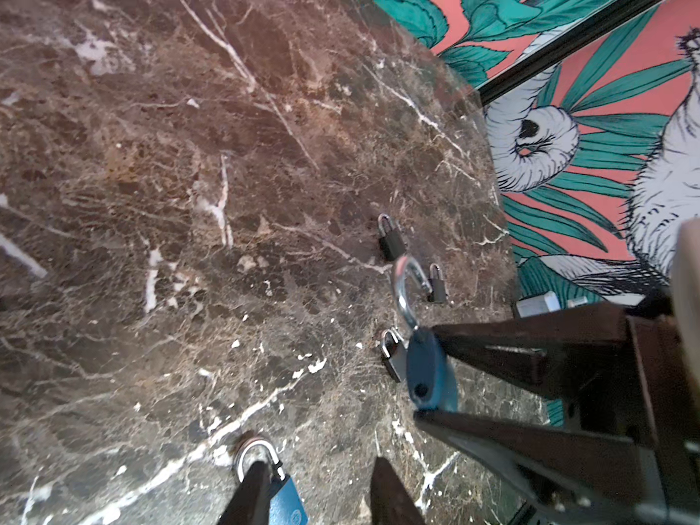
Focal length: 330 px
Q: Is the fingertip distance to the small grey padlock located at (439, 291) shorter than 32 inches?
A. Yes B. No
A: A.
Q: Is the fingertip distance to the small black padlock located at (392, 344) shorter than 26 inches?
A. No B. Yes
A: B.
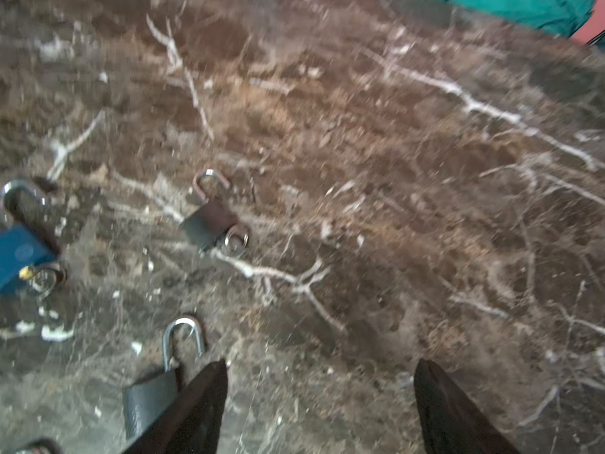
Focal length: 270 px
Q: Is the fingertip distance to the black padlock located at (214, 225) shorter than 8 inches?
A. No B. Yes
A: B.
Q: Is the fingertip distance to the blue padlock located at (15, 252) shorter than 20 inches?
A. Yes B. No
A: A.
